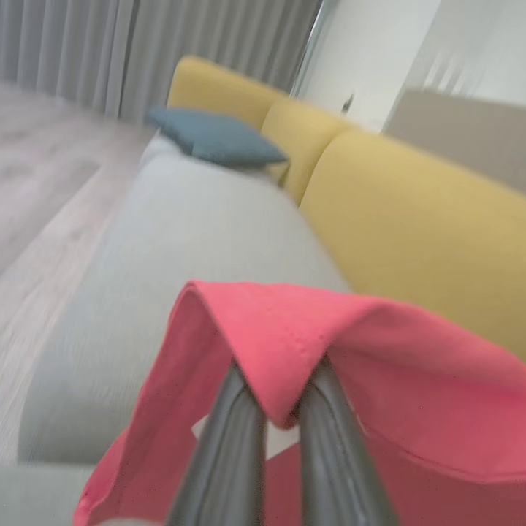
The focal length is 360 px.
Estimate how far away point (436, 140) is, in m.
1.27
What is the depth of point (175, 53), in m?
2.98
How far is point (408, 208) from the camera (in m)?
0.82
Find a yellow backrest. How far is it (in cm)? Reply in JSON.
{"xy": [444, 243], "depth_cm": 68.7}
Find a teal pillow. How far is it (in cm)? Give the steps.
Position in the image: (214, 137)
Edge pixels: (147, 117), (285, 158)
Span in the image = sqrt((285 - 147)^2 + (158 - 117)^2) = 144 px
Real span ≈ 61.7 cm
Depth = focal length * real span / span in the image = 360 * 61.7 / 144 = 154.2 cm
